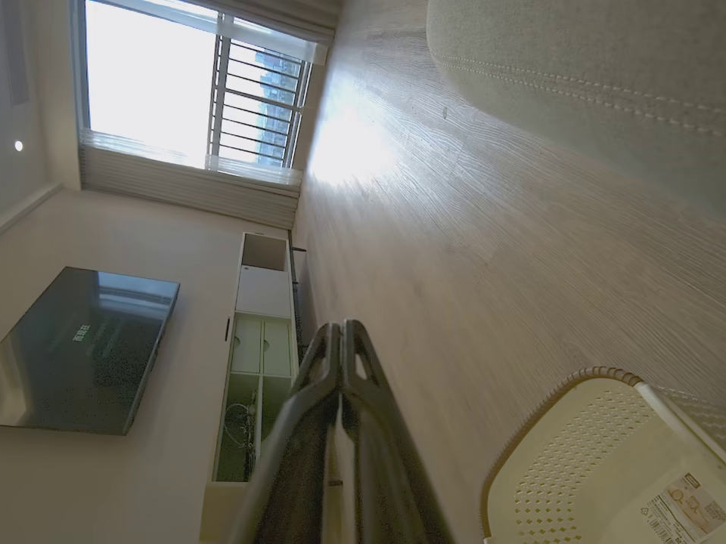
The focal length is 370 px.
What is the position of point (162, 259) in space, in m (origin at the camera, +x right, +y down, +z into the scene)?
(-1.530, -0.093, 2.768)

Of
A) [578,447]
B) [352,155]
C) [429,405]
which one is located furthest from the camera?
[352,155]

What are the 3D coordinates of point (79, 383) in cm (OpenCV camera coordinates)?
(-133.1, 52.5, 165.2)

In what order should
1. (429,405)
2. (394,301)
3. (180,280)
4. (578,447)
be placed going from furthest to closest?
(180,280), (394,301), (429,405), (578,447)

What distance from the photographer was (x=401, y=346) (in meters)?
1.135

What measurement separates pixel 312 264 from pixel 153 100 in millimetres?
2208

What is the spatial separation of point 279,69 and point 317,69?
0.349m

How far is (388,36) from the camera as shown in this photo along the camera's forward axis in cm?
167.2

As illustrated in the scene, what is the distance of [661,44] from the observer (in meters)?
0.160

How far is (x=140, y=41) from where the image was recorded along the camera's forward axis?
2.956 metres

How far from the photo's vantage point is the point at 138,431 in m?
1.633

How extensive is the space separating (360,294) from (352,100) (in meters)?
1.223

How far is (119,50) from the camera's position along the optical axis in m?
2.954

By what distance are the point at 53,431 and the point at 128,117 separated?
9.227 ft

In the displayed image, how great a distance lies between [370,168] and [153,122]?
2.702m

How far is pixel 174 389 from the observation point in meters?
1.868

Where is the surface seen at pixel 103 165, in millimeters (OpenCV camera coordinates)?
(-2325, -955, 3186)

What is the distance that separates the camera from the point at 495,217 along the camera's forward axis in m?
0.800

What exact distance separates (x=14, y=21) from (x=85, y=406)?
2.765 m

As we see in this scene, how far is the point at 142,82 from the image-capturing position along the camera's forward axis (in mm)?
3110

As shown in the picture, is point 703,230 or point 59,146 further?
point 59,146

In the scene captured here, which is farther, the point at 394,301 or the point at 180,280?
the point at 180,280

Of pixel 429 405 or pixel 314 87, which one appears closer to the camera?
pixel 429 405
